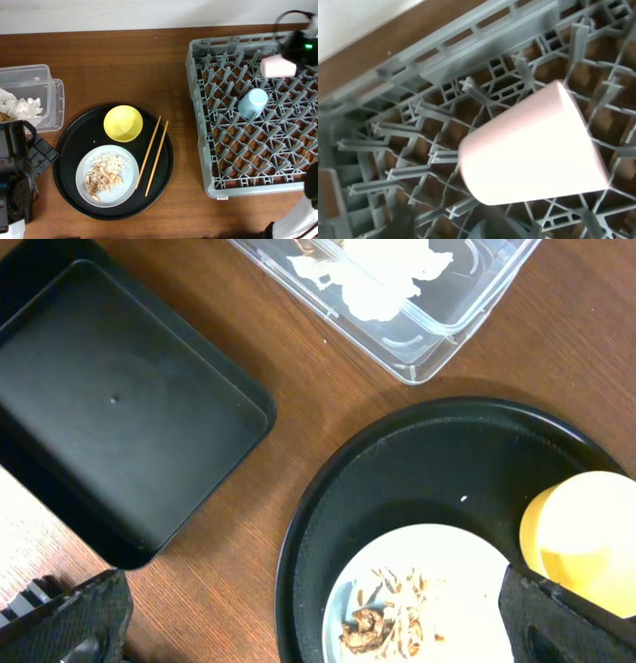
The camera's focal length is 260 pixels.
Let me know the depth of pixel [329, 149]. [inches]
About 12.4 in
What's nearer the camera in this picture, the pink cup at [534, 148] or pixel [620, 6]?
The pink cup at [534, 148]
Compute the depth of pixel [400, 231] in camera coordinates. [inches]
About 2.7 in
Is pixel [506, 233] or is pixel [604, 94] the farther one from the camera?
Pixel [604, 94]
Estimate the distance from the camera to pixel [635, 111]. [inches]
About 10.3 in
Say the depth of pixel [414, 163]. [inches]
About 13.1 in
